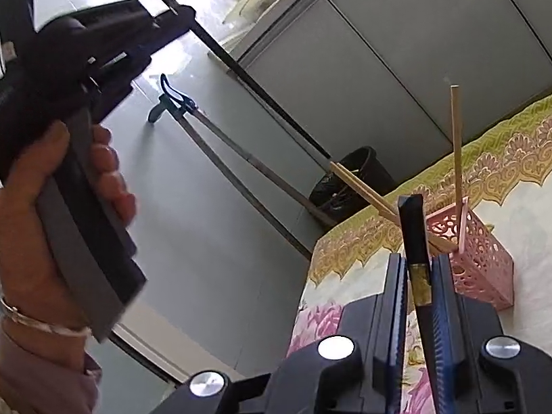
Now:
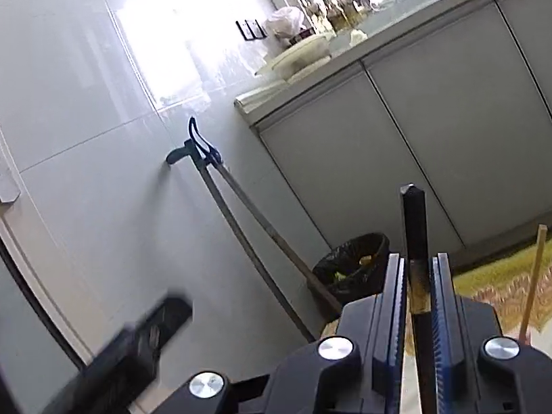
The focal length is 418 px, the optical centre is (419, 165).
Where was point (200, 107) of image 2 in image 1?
[179, 67]
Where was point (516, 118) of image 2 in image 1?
[479, 12]
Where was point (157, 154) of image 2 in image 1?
[139, 116]
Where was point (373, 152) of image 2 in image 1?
[346, 70]
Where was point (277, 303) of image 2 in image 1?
[277, 232]
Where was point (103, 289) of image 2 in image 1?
hidden
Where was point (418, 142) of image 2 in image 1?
[388, 52]
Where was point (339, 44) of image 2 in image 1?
out of view
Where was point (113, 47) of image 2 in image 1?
hidden
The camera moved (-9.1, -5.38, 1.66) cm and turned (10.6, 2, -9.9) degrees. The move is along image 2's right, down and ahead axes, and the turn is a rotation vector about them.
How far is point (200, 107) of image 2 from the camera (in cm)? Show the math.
In image 1: (179, 67)
Lens distortion: too large to triangulate
Depth by eye ~ 101.7 cm
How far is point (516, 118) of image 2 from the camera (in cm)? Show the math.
In image 1: (479, 12)
Lens distortion: too large to triangulate
Depth by eye ~ 114.0 cm
